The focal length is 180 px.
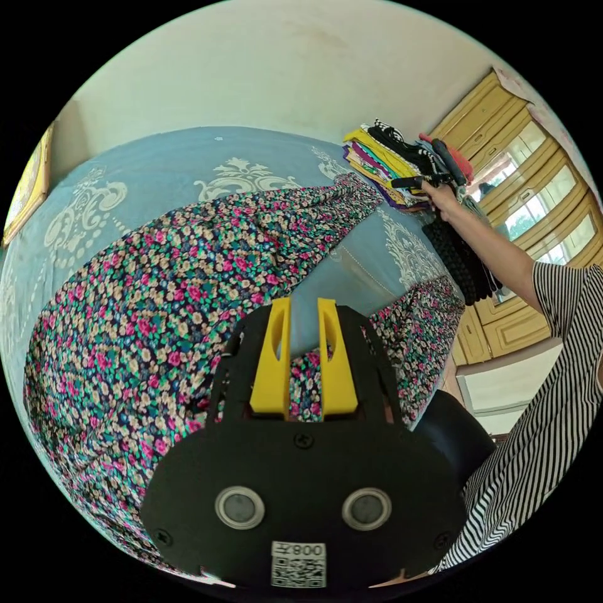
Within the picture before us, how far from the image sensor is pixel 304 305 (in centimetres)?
40.8

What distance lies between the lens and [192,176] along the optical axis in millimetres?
416

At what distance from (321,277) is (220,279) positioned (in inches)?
9.95

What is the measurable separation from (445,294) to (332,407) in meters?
0.978

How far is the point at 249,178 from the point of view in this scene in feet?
1.668

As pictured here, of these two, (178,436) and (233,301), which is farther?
(233,301)

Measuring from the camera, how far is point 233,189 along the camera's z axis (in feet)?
1.513

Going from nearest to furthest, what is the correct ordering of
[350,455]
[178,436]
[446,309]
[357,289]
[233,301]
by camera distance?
[350,455] → [178,436] → [233,301] → [357,289] → [446,309]

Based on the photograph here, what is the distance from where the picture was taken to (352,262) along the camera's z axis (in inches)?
21.16

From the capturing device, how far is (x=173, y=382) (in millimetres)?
239

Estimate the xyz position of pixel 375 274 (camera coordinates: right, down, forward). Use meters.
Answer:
(0.240, -0.111, 0.564)

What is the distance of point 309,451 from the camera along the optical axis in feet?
0.145

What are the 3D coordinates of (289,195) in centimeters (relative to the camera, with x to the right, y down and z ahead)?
(-5.3, -38.8, 54.6)

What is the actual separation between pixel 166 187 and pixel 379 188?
3.802ft

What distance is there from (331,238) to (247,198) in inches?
11.22

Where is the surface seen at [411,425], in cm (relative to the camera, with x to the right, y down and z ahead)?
(28.9, 32.0, 36.2)

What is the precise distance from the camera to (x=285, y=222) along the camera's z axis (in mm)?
454

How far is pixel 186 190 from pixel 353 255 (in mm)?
570

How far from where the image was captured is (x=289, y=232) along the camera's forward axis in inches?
18.71

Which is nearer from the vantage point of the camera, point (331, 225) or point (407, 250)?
point (331, 225)

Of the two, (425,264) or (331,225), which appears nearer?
(331,225)

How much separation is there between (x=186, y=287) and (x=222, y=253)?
0.352 feet

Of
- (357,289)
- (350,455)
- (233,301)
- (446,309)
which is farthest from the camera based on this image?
(446,309)
